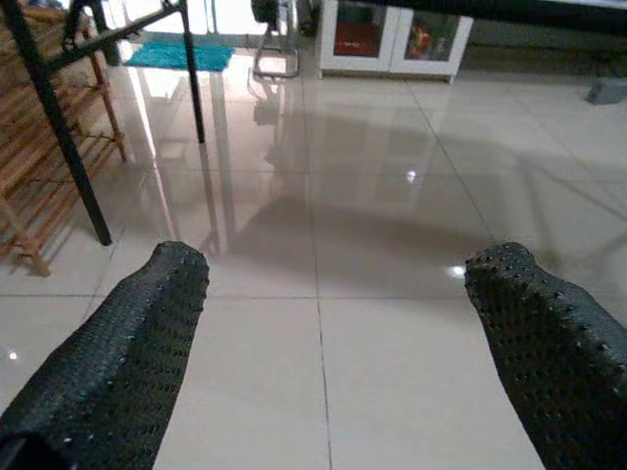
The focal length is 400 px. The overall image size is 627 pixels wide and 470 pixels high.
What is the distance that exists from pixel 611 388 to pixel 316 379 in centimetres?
77.9

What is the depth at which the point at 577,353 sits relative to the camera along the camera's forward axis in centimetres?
6.4

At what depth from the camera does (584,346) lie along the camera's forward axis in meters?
0.063

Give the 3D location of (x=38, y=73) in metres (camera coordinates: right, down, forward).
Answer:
(-0.501, -0.282, 0.737)

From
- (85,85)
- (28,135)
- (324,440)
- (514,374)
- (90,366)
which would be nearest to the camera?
(90,366)

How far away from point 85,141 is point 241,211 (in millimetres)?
596

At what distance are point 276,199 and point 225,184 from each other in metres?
0.167

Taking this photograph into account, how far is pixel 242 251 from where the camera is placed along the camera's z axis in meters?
1.021

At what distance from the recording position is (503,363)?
0.285 feet

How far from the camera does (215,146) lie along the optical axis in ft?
4.463

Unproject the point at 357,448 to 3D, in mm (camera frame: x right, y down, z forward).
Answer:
(80, 392, 706)

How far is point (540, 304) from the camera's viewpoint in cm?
7.4

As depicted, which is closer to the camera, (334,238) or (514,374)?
(514,374)

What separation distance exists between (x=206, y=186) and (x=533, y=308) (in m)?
1.187

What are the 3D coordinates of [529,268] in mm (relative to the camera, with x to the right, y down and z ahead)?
(46, 9, 84)

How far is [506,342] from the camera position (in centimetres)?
8.4

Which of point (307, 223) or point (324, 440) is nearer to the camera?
point (324, 440)

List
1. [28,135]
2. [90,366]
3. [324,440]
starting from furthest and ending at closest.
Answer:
[28,135]
[324,440]
[90,366]

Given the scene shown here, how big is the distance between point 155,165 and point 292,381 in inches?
32.11

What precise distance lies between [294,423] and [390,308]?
0.336 metres

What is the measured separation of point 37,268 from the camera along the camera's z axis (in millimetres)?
930

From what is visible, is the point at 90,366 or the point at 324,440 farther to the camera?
the point at 324,440

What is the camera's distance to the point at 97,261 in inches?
37.75
